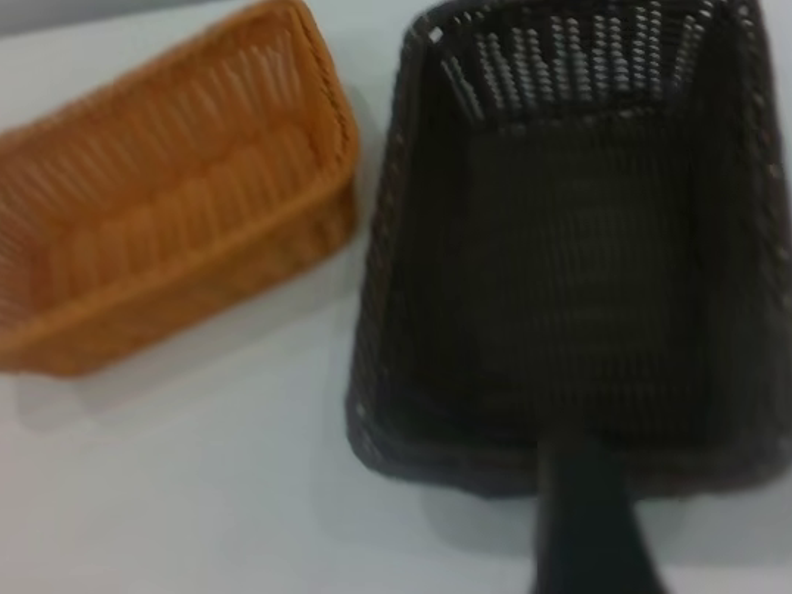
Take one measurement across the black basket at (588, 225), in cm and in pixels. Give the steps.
Actual size ≈ 19.9 cm
Edge pixels: (371, 238), (790, 227)
Size in pixels = √((790 − 371)² + (238 − 227)²) = 419 px
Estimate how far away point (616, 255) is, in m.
0.53
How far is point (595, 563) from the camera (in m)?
0.09
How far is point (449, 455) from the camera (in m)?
0.39
